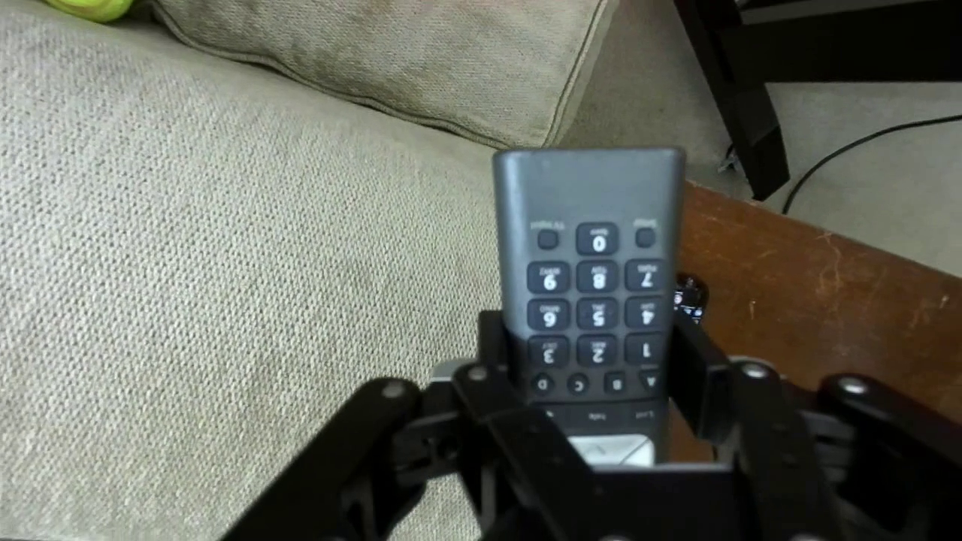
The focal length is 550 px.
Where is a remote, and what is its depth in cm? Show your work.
Pixel: (589, 201)
Opposite edges: (502, 308), (672, 306)
Apparent size = √((672 − 502)² + (308 − 306)²) = 170 px
Physical size ≈ 4.6 cm
Depth = focal length × physical size / apparent size = 550 × 4.6 / 170 = 14.9 cm
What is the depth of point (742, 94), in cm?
97.4
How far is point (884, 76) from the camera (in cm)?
68.6
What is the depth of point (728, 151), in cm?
111.9
